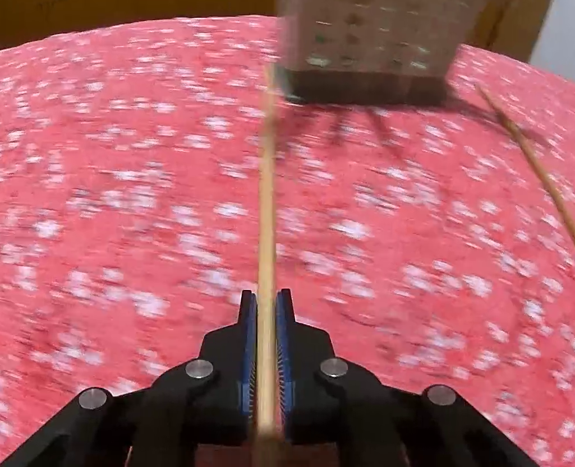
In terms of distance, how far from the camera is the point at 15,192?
0.145 metres

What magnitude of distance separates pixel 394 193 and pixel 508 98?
214mm

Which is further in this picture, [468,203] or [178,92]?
[178,92]

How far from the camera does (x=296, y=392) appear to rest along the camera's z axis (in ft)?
0.233

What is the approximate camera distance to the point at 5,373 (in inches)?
3.69

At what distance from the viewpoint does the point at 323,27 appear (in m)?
0.174

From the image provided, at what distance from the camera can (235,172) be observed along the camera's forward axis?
16.7 centimetres

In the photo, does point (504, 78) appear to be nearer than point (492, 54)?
Yes

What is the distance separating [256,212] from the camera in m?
0.154

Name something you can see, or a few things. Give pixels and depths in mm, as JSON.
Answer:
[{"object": "thin wooden chopstick", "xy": [266, 197], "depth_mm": 159}, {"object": "beige perforated utensil holder", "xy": [385, 0], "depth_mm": 161}]

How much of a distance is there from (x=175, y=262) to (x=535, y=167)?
244mm

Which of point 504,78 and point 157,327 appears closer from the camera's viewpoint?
point 157,327

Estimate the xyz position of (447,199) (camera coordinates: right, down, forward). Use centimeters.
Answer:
(8.6, -1.7, 17.1)

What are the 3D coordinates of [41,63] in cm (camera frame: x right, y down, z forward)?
(-22.2, -15.3, 22.8)

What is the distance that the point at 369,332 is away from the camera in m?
0.126

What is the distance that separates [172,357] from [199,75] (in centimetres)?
19.0

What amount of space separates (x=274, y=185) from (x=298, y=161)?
0.022m

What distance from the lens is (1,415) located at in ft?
0.274
